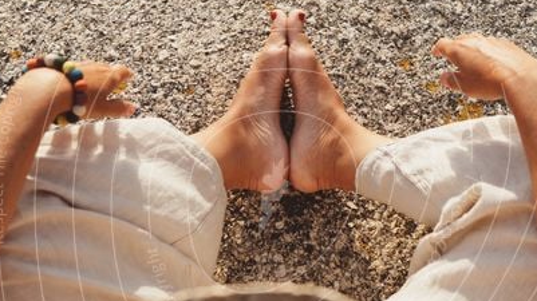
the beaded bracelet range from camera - 98.2 cm
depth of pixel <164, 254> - 91.0 cm
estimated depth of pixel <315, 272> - 105.5 cm
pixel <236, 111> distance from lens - 106.9 cm
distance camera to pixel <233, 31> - 111.8 cm
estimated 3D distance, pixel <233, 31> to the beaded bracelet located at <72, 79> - 22.5 cm
